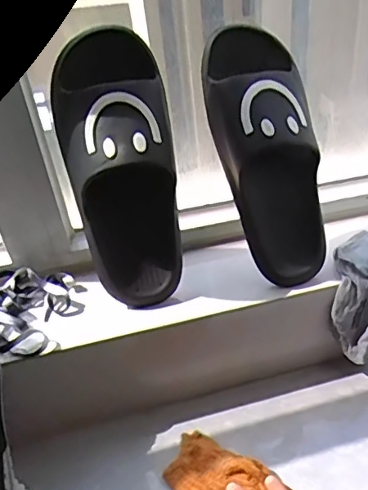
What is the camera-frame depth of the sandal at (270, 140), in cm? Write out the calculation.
Edges: (236, 25), (301, 285)
Real size across the line of sight ≈ 29.0 cm
Apparent size = √((301 - 236)² + (285 - 25)²) = 268 px
Focal length ≈ 540 px
Distance = focal length × real size / apparent size = 540 × 29.0 / 268 = 58.4 cm
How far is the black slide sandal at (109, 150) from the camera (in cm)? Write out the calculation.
Edges: (95, 27), (143, 307)
Real size across the line of sight ≈ 29.4 cm
Apparent size = √((143 - 95)² + (307 - 27)²) = 284 px
Distance = focal length × real size / apparent size = 540 × 29.4 / 284 = 55.9 cm
